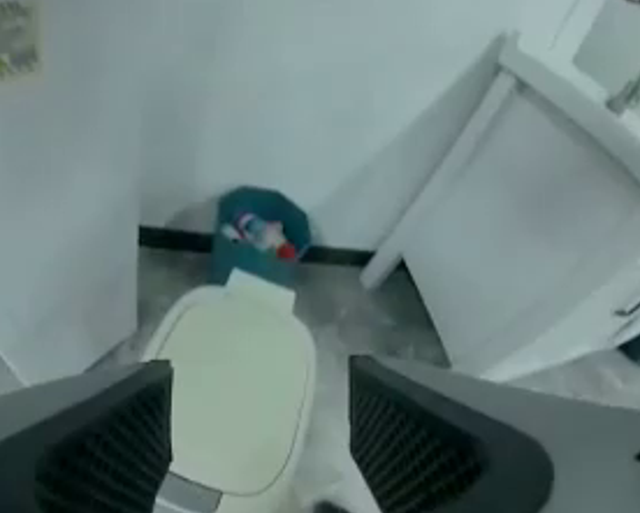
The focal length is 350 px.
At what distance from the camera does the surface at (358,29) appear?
I'd estimate 579 mm.
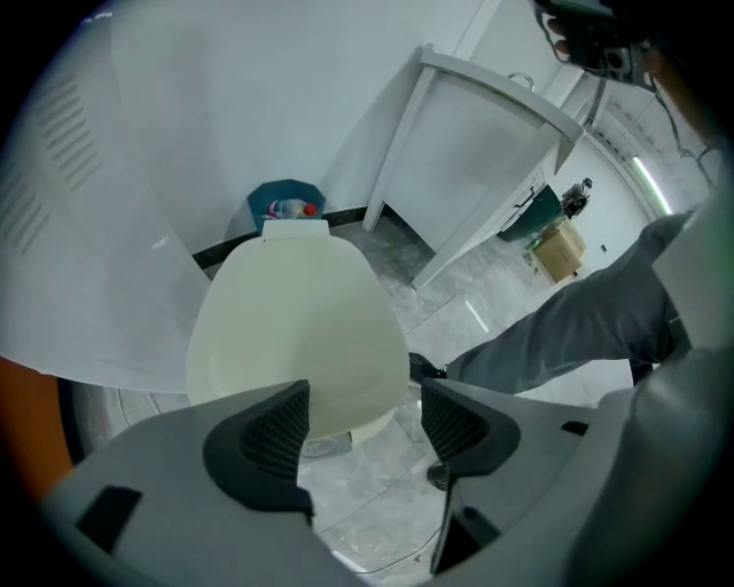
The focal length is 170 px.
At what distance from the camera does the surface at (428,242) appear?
I'd estimate 661 mm.
